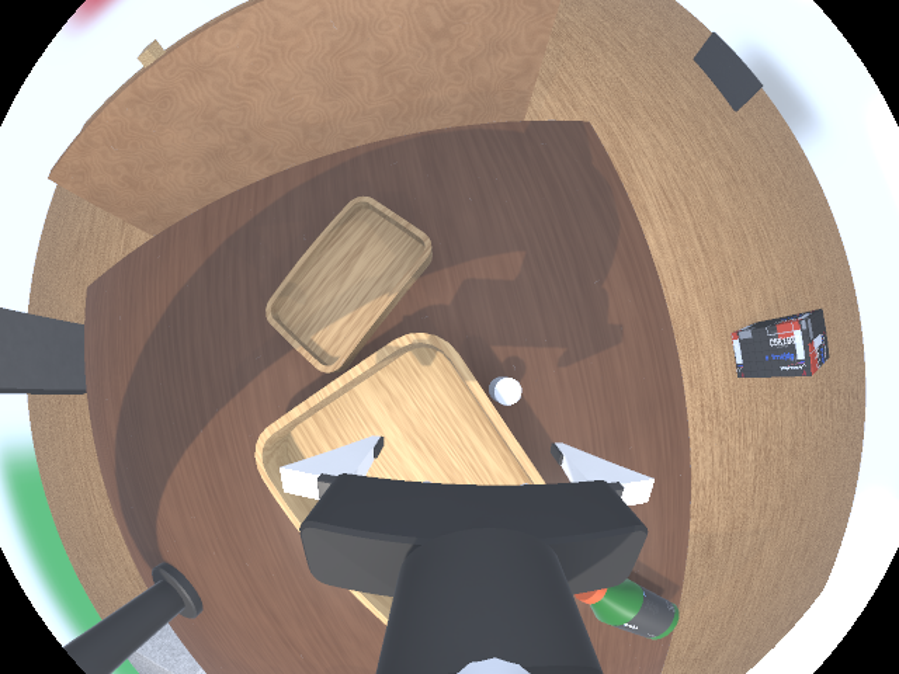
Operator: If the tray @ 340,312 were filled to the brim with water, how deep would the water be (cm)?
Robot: 1.3
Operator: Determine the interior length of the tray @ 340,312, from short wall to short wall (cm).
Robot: 12.7
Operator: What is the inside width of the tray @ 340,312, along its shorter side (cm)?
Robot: 7.8
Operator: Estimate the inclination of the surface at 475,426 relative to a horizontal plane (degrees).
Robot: 0
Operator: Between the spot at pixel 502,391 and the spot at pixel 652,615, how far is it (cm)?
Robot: 29.9
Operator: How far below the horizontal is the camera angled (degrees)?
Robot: 84
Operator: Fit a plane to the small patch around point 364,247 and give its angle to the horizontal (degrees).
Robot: 0
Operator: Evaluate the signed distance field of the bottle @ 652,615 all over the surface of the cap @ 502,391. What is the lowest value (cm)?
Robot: 19.4
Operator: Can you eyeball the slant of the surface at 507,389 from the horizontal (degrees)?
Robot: 0
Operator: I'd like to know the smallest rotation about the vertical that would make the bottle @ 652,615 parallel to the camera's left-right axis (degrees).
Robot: 41
